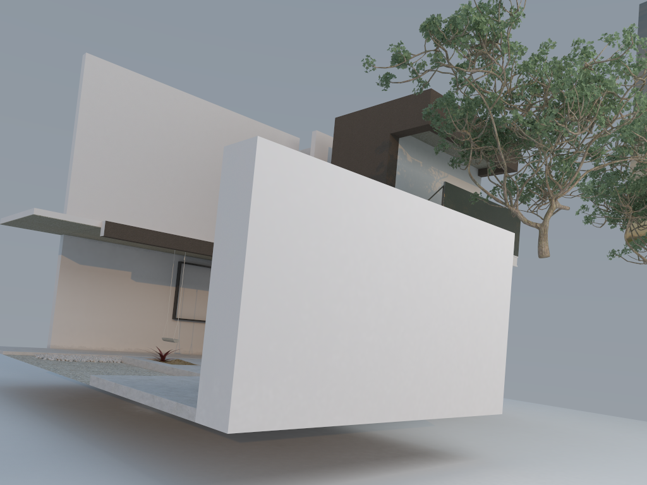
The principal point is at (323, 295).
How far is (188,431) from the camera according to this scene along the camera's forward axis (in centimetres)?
746

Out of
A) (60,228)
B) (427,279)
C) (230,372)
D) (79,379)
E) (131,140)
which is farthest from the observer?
(131,140)

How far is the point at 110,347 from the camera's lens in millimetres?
11355

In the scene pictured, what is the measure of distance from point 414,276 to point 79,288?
25.1 ft

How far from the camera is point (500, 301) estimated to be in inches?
279

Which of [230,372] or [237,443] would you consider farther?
[237,443]

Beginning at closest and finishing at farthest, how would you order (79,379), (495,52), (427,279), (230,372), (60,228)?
1. (230,372)
2. (427,279)
3. (79,379)
4. (495,52)
5. (60,228)

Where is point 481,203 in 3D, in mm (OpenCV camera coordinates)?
(3429, -2006, 12132)

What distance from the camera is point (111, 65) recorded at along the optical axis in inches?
444

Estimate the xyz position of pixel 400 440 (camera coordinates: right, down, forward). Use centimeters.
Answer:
(114, 213, 819)

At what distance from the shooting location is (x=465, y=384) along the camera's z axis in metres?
6.59

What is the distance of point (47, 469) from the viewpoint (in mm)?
5123

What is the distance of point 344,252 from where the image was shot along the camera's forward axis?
5154 mm

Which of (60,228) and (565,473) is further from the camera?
(60,228)

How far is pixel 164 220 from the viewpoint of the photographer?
1213 cm

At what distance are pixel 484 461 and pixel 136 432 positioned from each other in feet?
14.7

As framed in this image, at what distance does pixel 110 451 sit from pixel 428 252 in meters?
4.04

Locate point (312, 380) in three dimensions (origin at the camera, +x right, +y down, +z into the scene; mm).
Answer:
(-97, 750, 4903)

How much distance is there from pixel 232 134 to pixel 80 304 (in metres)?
5.32

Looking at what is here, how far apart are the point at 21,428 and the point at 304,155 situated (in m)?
4.85

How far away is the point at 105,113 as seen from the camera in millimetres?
11211

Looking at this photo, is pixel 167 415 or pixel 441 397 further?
pixel 167 415

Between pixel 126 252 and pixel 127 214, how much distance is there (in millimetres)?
787
